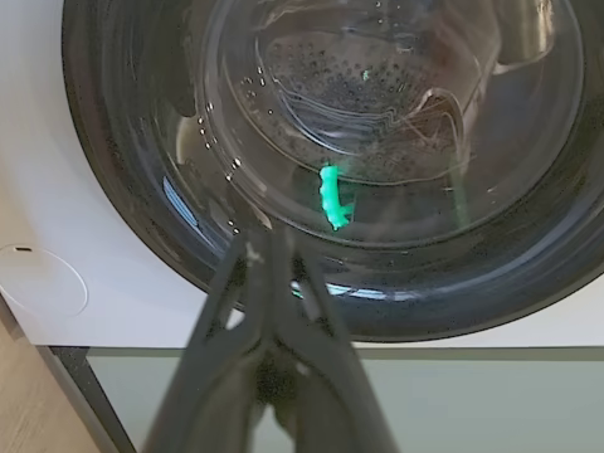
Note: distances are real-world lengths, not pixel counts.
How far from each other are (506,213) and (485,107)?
0.09 m

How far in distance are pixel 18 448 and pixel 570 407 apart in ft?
2.18

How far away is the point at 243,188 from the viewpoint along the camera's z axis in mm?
536

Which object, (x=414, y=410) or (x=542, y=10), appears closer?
(x=542, y=10)

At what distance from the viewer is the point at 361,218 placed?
1.838 feet

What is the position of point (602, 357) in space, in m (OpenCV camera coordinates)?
(0.309, 0.135, 0.654)

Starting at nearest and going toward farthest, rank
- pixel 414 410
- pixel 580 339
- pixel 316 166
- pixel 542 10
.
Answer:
1. pixel 542 10
2. pixel 316 166
3. pixel 580 339
4. pixel 414 410

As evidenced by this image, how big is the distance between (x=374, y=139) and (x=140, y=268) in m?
0.28

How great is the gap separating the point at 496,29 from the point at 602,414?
485 mm

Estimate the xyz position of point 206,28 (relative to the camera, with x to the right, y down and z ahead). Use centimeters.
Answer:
(-7.3, -15.2, 45.9)

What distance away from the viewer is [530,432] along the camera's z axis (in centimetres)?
75.6

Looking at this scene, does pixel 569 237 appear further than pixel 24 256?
No

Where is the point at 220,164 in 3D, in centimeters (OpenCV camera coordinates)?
(-7.0, -5.4, 52.3)

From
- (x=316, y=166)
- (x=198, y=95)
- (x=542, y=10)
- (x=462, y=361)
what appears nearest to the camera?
(x=542, y=10)

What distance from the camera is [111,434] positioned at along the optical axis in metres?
0.92

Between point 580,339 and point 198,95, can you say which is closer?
point 198,95

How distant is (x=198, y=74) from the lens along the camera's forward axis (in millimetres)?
479

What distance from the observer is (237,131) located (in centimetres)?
51.8

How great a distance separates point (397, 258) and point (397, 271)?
0.01 metres

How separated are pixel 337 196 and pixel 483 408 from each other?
13.65 inches

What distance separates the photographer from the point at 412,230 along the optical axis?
555 mm

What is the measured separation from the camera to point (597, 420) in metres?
0.72

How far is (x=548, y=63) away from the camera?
0.45 meters
